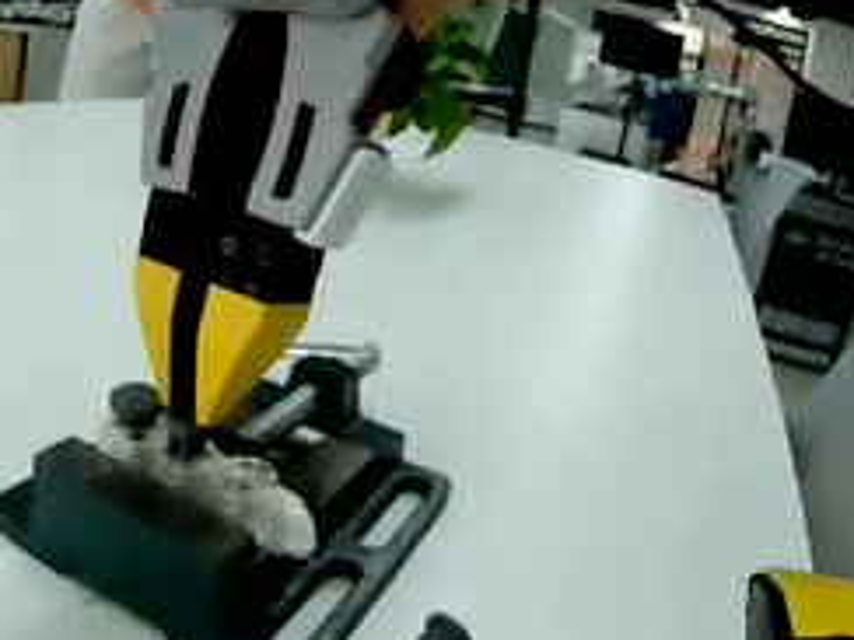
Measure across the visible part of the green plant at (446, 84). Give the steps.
Real size ≈ 13.1 cm
Opposite edges: (423, 129), (474, 33)
Size in pixels = √((474 − 423)² + (129 − 33)²) = 109 px
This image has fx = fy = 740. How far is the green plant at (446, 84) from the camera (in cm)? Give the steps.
Distance = focal length × real size / size in pixels = 740 × 13.1 / 109 = 88.9 cm
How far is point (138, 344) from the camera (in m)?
0.441
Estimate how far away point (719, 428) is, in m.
0.461
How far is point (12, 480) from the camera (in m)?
0.287
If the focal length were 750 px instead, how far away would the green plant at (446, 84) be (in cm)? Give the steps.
Distance = focal length × real size / size in pixels = 750 × 13.1 / 109 = 90.1 cm
